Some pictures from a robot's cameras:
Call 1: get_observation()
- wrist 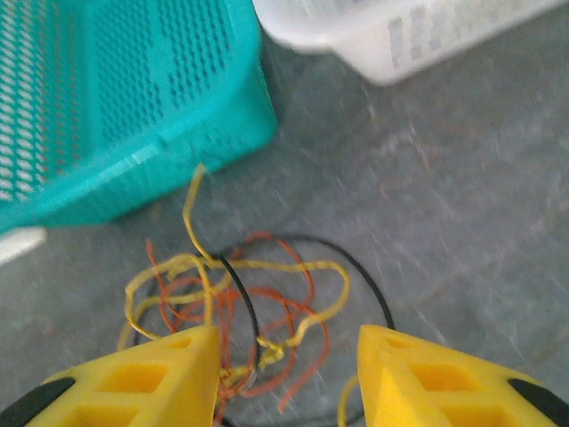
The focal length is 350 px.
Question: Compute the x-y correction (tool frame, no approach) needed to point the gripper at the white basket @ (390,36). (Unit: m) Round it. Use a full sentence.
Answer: The sideways and vertical offset from the gripper's axis to the white basket @ (390,36) is 0.05 m to the right and 0.08 m up.

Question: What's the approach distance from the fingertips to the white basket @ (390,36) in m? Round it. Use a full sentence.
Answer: The axial distance from the jaws to the white basket @ (390,36) is 0.11 m.

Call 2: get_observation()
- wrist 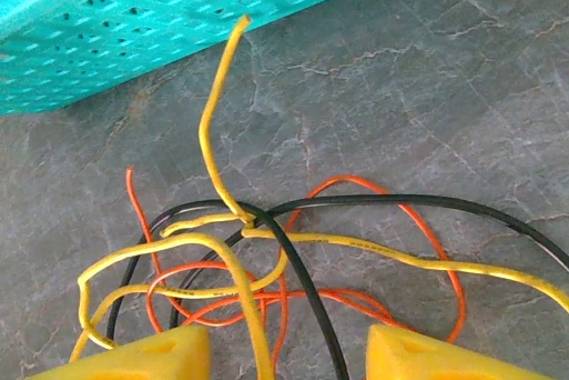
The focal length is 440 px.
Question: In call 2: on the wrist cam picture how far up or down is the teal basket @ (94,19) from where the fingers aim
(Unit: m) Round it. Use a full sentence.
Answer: To line the gripper up with the teal basket @ (94,19) in its own frame, it must move 0.06 m up.

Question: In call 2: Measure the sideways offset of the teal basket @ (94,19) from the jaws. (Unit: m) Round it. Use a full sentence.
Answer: The left/right displacement of the teal basket @ (94,19) relative to the tool tip is 0.05 m to the left.

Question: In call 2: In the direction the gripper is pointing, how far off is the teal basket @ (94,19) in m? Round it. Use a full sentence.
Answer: Along where the gripper points, the separation between its tips and the teal basket @ (94,19) is 0.05 m.

